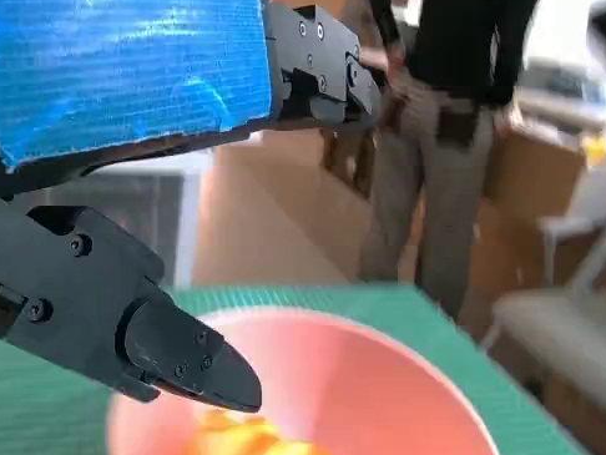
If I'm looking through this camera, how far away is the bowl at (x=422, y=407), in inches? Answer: 12.0in
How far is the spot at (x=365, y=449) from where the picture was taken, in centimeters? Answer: 31.4cm
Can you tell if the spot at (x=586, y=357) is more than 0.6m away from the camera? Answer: yes
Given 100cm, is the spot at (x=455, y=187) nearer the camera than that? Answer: no
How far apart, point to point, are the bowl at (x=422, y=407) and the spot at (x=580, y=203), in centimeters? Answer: 121.6cm
